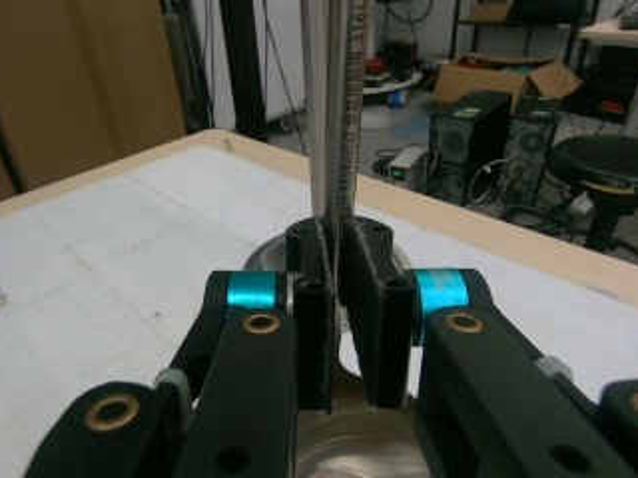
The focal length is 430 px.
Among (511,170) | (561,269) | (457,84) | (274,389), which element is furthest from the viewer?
(457,84)

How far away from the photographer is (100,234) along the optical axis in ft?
1.478

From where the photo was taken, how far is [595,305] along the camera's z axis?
32.9cm

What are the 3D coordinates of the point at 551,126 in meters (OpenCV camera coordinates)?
(0.811, -0.395, 1.568)

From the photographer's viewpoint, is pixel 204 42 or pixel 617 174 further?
pixel 204 42

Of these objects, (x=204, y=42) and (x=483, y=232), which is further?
(x=204, y=42)

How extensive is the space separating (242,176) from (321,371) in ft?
1.630

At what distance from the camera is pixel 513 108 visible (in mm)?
1758

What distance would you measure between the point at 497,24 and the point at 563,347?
306.0 centimetres

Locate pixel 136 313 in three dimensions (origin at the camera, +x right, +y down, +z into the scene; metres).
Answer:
(-0.149, 0.061, 0.343)

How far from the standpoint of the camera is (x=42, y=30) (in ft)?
4.739

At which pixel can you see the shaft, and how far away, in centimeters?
[345, 120], 9.1 centimeters

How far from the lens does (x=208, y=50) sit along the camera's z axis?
1540 mm

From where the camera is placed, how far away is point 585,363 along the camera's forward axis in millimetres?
284

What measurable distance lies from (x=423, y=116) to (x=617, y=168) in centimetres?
188.8

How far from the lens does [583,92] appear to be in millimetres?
2627

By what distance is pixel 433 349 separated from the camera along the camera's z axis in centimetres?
6.9

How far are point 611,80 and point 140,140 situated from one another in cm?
252.7
